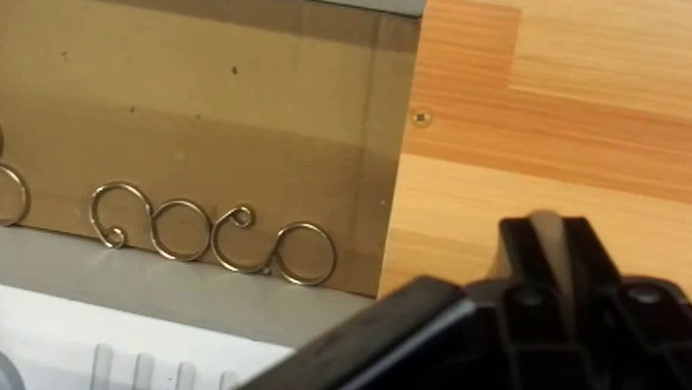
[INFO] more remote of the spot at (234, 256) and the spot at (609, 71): spot at (234, 256)
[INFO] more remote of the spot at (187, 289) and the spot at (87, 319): spot at (187, 289)
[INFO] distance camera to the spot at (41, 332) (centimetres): 32
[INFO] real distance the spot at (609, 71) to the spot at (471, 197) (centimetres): 7
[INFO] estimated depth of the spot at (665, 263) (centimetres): 26
